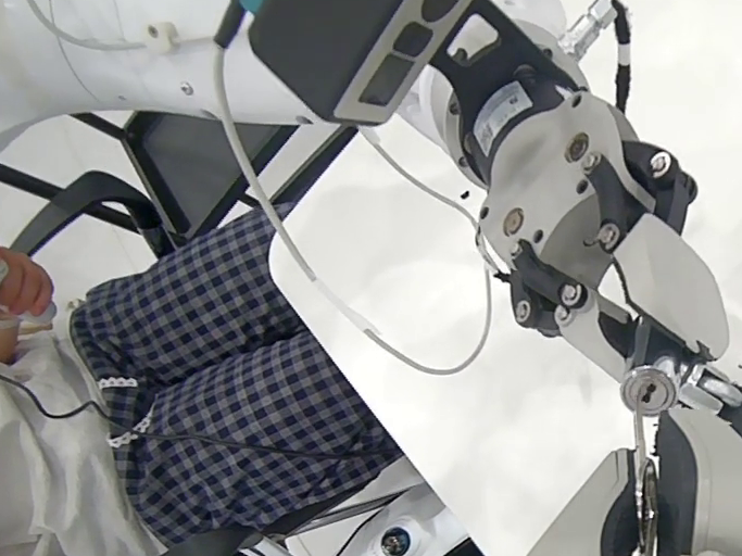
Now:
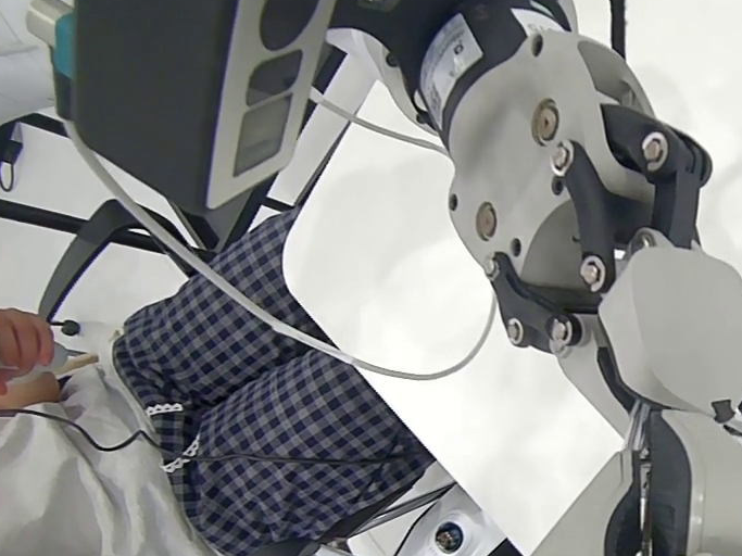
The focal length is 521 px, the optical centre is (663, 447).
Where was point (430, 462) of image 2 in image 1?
[388, 463]
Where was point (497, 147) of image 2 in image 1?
[533, 164]
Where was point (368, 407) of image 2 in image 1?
[335, 402]
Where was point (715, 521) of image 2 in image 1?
moved
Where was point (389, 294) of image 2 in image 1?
[375, 294]
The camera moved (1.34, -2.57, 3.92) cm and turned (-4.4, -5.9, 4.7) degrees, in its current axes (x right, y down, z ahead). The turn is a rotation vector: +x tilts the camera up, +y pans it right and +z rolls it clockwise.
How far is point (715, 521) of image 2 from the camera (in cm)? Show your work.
Same point in image 1: it moved, so can't triangulate
Estimated depth ≈ 9.8 cm
